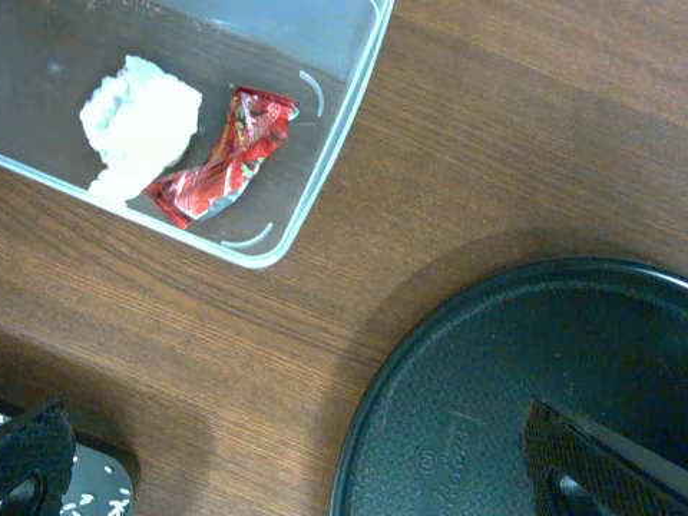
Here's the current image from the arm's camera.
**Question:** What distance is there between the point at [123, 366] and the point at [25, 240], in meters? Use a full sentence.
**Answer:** As the crow flies, the point at [123, 366] to the point at [25, 240] is 0.112 meters.

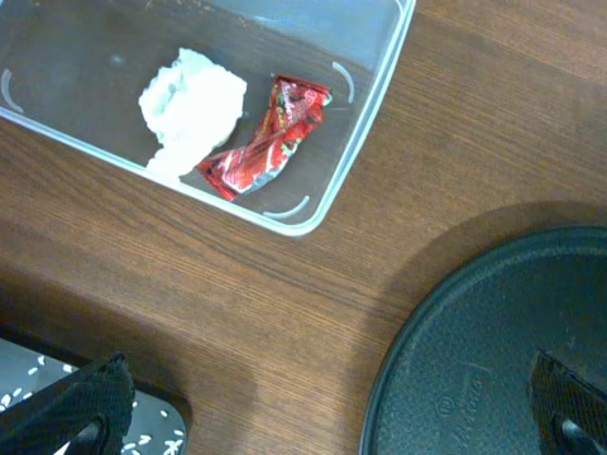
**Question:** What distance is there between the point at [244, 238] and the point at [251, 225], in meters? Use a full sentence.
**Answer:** As the crow flies, the point at [244, 238] to the point at [251, 225] is 0.011 meters.

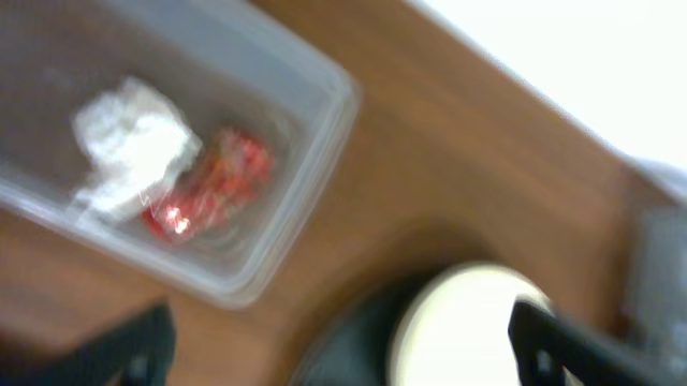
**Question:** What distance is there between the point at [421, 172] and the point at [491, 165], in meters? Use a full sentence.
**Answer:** As the crow flies, the point at [421, 172] to the point at [491, 165] is 0.101 meters.

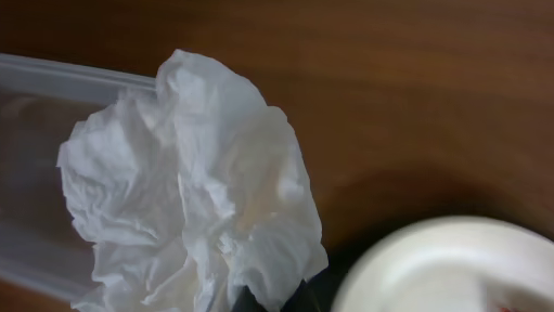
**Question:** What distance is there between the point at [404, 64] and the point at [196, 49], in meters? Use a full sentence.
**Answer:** As the crow flies, the point at [404, 64] to the point at [196, 49] is 0.224 meters.

